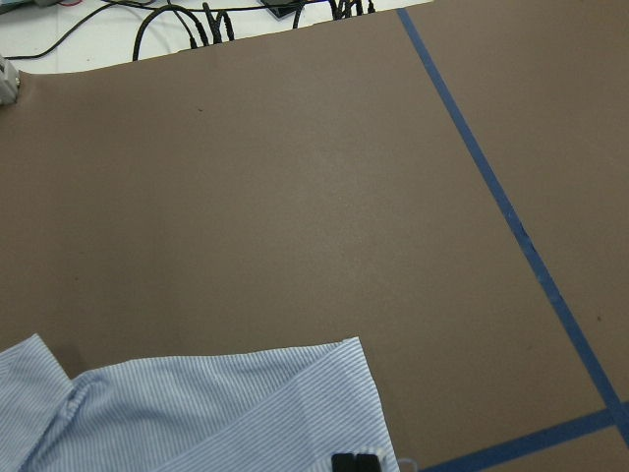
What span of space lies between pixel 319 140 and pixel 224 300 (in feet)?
0.52

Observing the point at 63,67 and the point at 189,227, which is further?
the point at 63,67

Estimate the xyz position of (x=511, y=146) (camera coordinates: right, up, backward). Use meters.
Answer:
(0.164, 0.074, -0.381)

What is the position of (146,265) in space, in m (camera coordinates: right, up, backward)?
(-0.124, -0.022, -0.335)

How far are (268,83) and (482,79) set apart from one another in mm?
196

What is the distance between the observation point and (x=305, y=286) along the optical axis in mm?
325

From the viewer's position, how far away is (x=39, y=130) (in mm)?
396

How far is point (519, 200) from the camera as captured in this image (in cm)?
35.6

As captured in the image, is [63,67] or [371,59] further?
[63,67]

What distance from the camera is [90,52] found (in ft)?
1.92

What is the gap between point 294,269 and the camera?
1.086 ft

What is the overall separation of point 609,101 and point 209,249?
370mm

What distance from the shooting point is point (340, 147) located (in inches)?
15.10

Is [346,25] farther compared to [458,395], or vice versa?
[346,25]

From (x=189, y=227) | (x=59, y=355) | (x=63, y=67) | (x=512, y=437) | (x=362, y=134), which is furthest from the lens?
(x=63, y=67)

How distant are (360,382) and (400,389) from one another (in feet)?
0.09

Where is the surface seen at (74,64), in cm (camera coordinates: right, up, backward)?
(-30.7, 21.7, -57.7)

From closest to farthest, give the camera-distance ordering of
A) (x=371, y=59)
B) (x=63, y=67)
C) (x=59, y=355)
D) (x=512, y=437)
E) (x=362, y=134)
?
(x=512, y=437)
(x=59, y=355)
(x=362, y=134)
(x=371, y=59)
(x=63, y=67)

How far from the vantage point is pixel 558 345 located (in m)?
0.30

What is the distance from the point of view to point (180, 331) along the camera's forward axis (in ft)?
1.02

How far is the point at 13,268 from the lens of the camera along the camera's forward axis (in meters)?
0.33

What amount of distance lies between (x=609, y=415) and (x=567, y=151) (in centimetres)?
20.7

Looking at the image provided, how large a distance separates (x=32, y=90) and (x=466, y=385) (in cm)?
44.3
